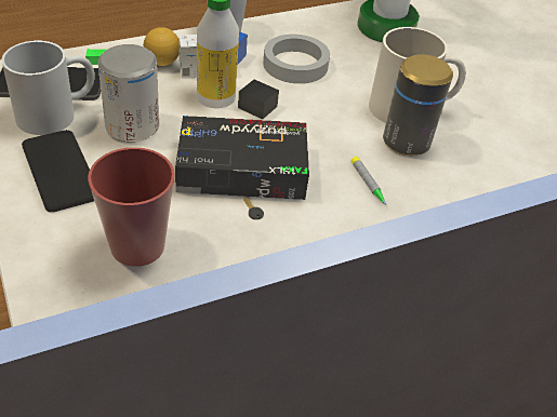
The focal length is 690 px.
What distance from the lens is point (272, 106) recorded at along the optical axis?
3.205ft

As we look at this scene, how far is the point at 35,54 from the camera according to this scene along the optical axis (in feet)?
2.963

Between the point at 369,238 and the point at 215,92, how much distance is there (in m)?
0.594

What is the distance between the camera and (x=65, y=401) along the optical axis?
37.5cm

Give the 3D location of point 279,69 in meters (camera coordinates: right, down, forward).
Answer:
(0.001, -0.208, 1.030)

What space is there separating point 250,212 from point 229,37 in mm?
244

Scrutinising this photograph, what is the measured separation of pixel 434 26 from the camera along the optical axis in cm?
119.2

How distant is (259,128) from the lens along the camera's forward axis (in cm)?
88.7

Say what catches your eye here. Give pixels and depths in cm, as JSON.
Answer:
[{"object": "box", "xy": [242, 158], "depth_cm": 84.2}, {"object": "cup", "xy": [133, 184], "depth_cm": 76.3}, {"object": "ball", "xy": [162, 45], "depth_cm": 100.2}]

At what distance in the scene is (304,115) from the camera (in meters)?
0.986

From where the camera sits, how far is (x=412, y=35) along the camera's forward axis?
97.5 centimetres

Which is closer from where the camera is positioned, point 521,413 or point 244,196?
point 521,413

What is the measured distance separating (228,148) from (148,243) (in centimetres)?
18.1

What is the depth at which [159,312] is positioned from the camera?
1.180 ft

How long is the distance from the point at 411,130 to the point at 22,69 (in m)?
0.525

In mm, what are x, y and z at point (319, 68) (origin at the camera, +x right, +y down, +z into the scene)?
(61, -210, 1035)
